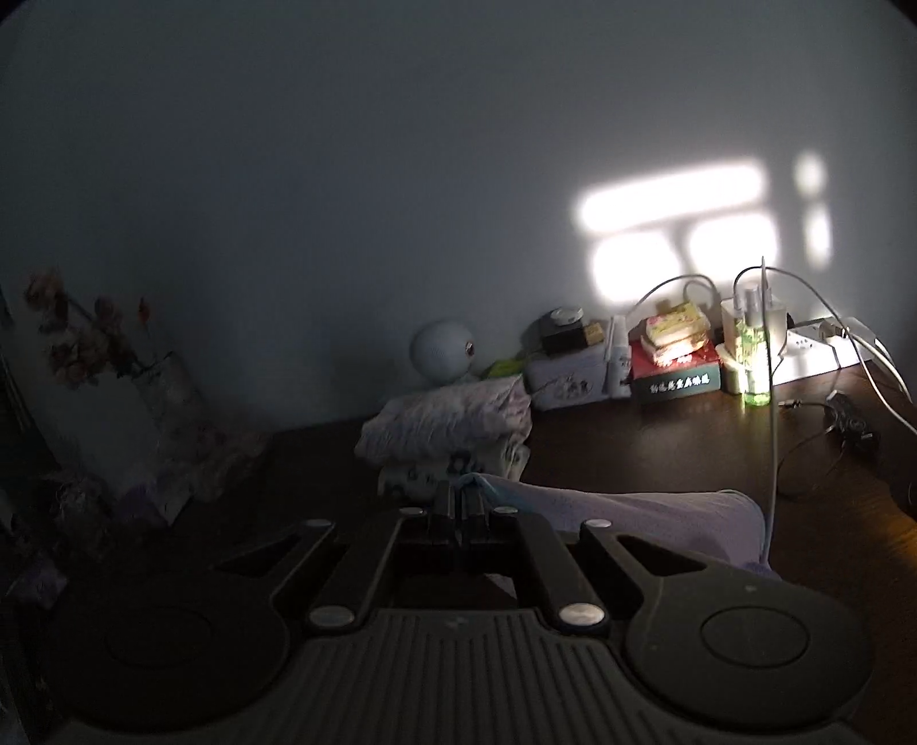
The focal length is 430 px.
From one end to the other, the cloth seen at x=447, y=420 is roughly 17 cm.
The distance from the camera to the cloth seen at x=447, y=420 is 38 cm.
